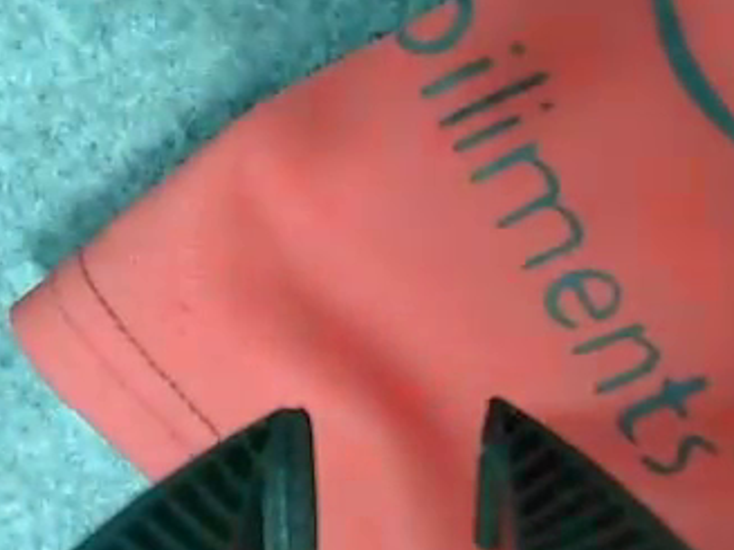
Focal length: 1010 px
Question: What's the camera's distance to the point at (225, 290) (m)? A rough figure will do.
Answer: The point at (225, 290) sits about 0.17 meters away.

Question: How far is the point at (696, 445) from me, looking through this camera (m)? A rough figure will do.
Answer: 0.18 meters from the camera.

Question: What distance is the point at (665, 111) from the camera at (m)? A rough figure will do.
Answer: 0.16 meters, roughly.

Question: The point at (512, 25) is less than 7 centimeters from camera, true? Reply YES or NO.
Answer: NO

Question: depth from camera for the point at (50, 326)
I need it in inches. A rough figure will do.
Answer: Its depth is about 7 inches.

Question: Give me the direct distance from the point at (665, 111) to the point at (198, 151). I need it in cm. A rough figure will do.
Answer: Around 7 centimeters, point to point.

